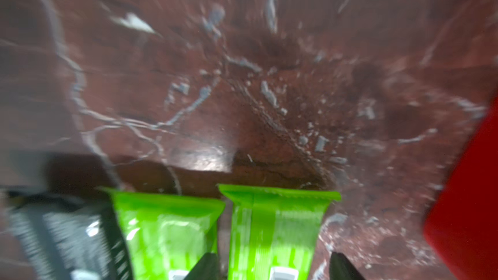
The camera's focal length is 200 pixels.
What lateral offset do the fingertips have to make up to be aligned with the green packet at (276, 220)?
Estimate: 0.1 centimeters to the right.

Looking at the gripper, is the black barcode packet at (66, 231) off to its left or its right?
My answer: left.

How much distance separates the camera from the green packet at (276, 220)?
Around 9.0 centimeters.

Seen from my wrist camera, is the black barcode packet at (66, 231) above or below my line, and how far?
You need 1.6 centimeters up.

